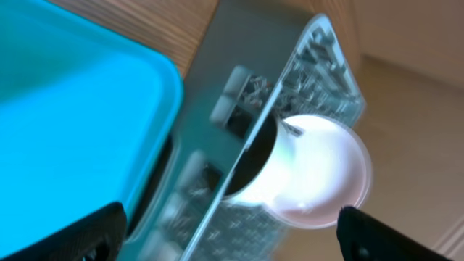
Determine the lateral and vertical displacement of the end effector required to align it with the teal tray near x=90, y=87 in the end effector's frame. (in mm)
left 112; up 22

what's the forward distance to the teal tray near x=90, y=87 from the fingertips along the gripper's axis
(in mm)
111

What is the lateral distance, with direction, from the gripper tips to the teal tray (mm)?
left 112

